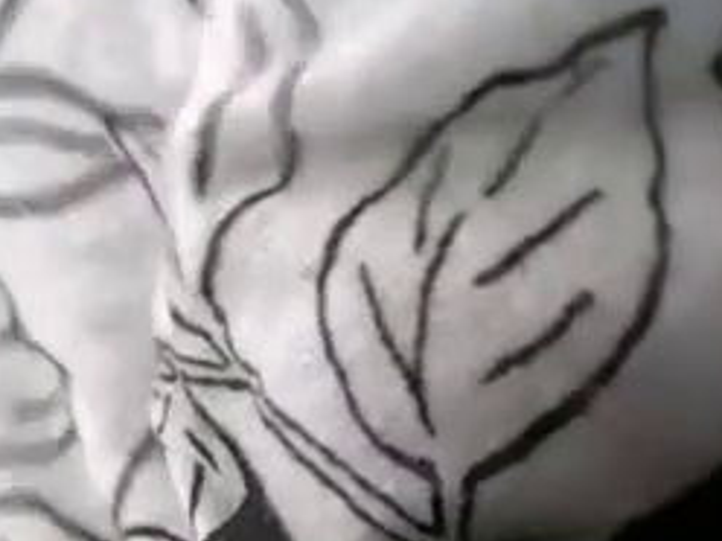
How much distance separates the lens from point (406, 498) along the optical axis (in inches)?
3.02

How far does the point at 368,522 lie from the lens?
7.7 centimetres

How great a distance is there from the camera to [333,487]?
0.078m

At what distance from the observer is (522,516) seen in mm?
77

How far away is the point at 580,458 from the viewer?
3.00 inches
